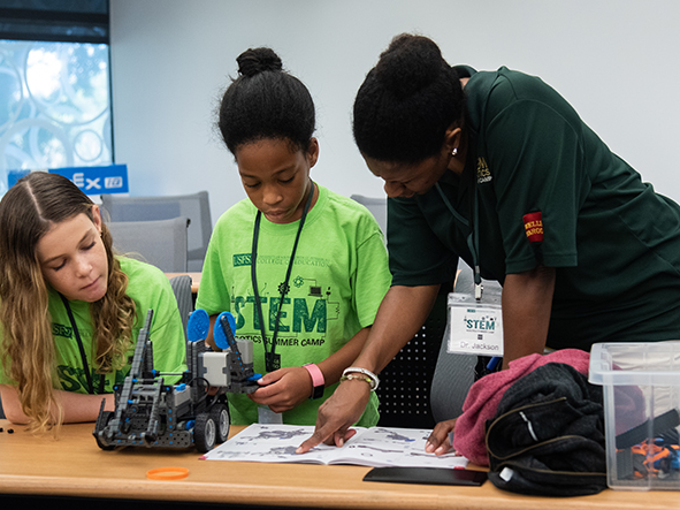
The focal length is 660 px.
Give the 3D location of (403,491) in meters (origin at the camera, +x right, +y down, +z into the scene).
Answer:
(0.09, 0.33, 0.93)

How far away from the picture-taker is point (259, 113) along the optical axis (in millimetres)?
1351

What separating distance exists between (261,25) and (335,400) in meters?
5.13

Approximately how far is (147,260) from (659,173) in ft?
11.1

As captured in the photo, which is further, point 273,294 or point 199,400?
point 273,294

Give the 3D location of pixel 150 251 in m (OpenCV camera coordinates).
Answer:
(-0.86, -0.02, 2.97)

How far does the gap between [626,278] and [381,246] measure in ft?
1.80

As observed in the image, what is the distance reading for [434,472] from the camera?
1.00m

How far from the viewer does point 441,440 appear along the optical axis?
1136 millimetres

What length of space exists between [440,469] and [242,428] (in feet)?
1.51

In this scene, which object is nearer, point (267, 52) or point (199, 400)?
point (199, 400)

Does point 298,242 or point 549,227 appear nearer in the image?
point 549,227

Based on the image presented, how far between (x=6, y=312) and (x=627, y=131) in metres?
4.23

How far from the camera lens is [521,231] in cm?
110

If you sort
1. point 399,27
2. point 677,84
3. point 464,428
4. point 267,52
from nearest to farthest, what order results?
point 464,428
point 267,52
point 677,84
point 399,27

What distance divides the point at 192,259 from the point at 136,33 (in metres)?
2.89

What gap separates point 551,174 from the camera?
1.06m

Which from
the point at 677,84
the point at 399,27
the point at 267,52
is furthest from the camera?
the point at 399,27

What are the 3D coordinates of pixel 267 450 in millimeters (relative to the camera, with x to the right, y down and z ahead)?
(-126, 340, 1147)

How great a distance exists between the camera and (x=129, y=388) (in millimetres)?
1110

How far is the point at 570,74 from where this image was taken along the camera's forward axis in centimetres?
465

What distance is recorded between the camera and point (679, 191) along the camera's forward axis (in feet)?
14.3

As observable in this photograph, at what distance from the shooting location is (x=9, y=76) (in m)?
6.25
